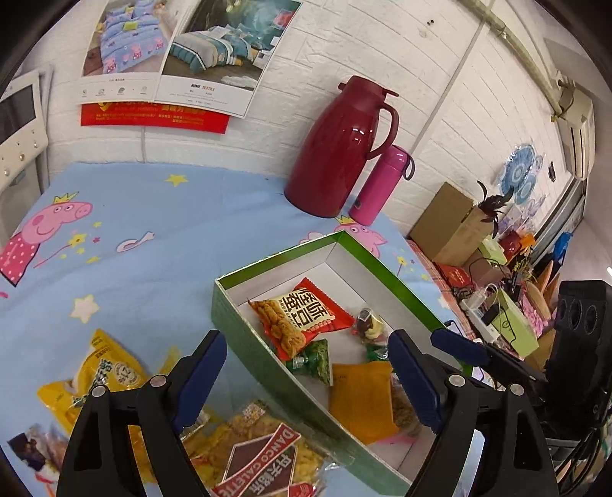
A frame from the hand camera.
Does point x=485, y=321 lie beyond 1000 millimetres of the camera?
no
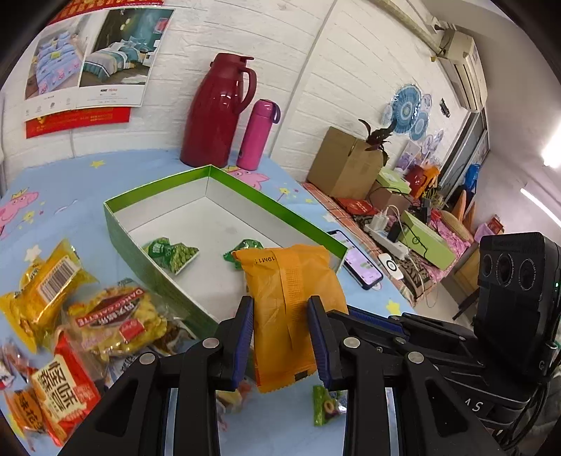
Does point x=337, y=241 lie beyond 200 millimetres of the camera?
yes
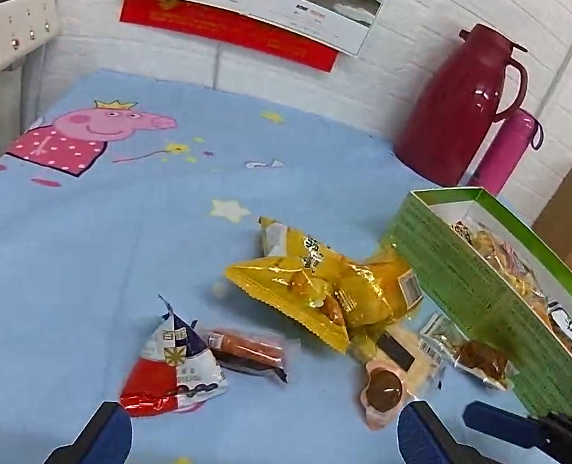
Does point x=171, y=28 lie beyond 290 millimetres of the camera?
yes
